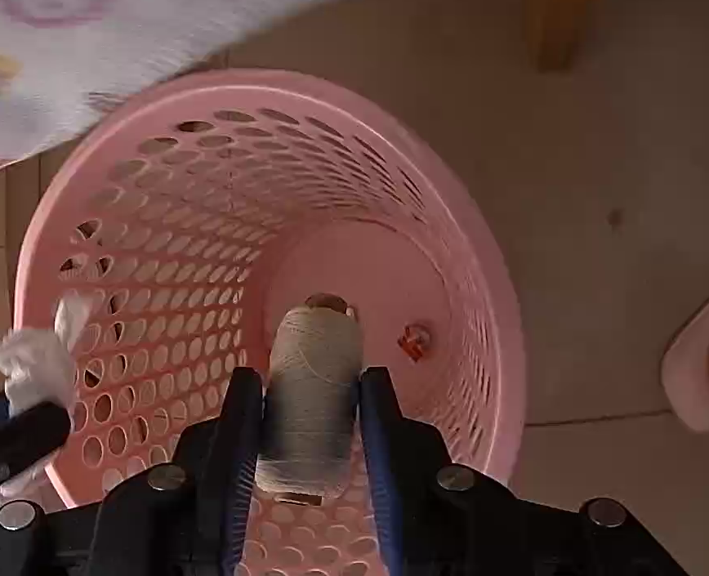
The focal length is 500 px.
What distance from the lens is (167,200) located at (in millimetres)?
266

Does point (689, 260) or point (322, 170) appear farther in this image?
point (689, 260)

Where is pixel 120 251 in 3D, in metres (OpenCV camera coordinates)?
(-0.133, -0.020, 0.264)

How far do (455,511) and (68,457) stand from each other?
232 millimetres

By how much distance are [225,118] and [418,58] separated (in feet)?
0.70

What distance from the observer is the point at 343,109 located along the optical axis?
16.8cm

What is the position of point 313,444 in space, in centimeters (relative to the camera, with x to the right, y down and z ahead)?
(-0.9, 3.6, 11.2)

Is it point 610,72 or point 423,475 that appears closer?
point 423,475

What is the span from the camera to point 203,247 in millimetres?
328

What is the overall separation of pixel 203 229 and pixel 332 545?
20.9 centimetres

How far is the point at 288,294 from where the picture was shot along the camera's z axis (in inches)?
15.96

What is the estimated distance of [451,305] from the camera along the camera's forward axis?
371 mm

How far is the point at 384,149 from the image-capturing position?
0.581ft

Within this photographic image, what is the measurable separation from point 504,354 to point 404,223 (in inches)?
8.40

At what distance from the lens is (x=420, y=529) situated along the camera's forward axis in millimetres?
74

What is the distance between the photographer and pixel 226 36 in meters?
0.07

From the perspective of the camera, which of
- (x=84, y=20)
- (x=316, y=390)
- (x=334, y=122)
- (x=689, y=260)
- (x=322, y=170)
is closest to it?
(x=84, y=20)

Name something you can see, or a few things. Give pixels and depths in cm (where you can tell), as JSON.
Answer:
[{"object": "cream thread spool", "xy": [316, 356]}, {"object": "wooden leg", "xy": [561, 5], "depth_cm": 25.6}, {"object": "basket", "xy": [165, 209], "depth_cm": 27.1}]
